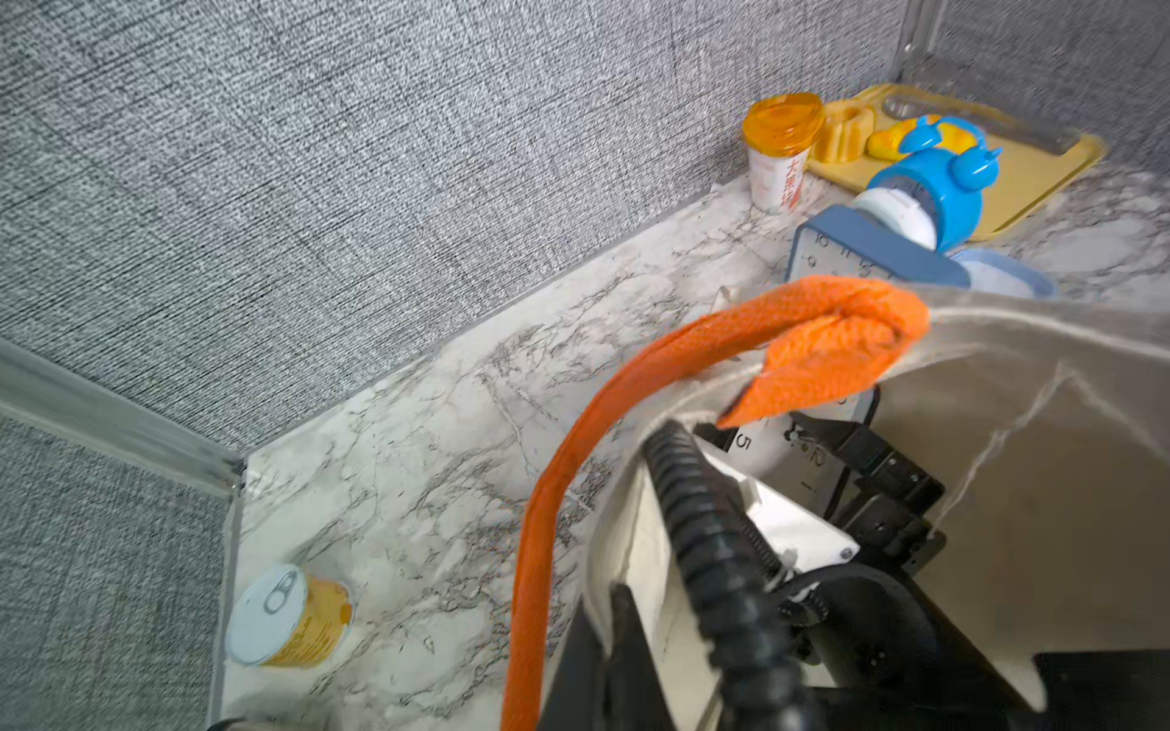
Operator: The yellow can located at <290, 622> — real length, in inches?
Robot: It comes to about 3.8 in.
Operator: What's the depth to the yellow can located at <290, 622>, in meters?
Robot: It's about 0.349 m away.
